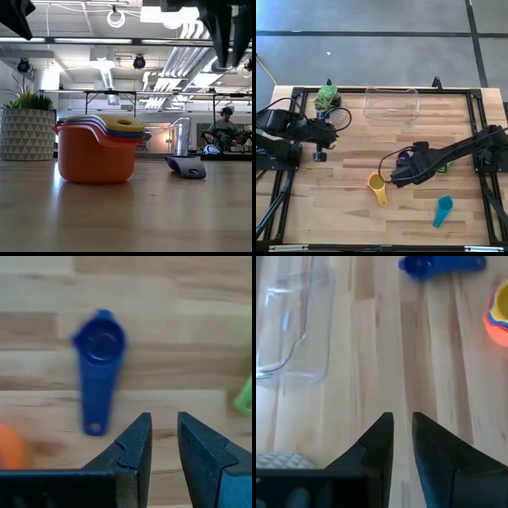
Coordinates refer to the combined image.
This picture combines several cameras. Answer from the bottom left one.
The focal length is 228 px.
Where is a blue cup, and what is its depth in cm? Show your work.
Pixel: (98, 361)
Opposite edges: (95, 313), (109, 423)
Span in pixels = √((109 − 95)² + (423 − 313)²) = 111 px
Real span ≈ 11.9 cm
Distance from the camera = focal length × real span ÷ span in pixels = 228 × 11.9 ÷ 111 = 24.4 cm
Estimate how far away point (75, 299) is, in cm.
25.9
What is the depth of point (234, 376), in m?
0.270
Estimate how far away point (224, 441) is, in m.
0.074
